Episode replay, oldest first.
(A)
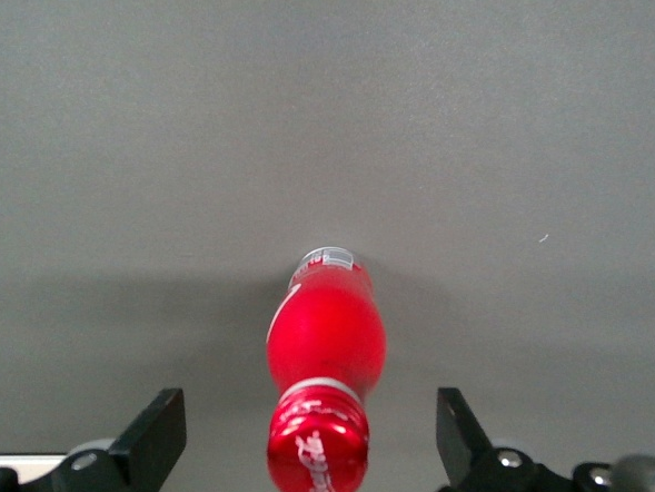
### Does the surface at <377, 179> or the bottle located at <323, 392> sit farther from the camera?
surface at <377, 179>

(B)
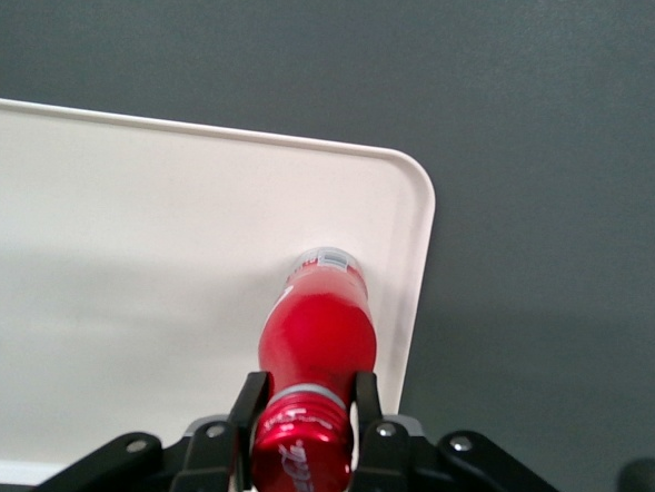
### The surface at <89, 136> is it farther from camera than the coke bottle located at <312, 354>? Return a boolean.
True

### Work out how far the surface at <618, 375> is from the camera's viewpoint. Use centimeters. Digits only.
31.4

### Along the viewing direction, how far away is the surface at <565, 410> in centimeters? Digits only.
32.1

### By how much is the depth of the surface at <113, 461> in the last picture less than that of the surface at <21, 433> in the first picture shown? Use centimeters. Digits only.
20.9

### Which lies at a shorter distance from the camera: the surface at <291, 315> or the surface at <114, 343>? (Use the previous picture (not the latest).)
surface at <291, 315>

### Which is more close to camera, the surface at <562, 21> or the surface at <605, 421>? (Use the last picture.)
surface at <562, 21>

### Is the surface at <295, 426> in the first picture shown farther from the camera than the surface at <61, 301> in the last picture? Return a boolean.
False

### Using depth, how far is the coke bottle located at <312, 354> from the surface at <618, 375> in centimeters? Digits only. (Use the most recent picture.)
28.3

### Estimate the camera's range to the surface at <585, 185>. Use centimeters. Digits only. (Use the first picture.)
27.3

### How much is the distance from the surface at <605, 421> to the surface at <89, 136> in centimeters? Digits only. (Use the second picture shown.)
42.1

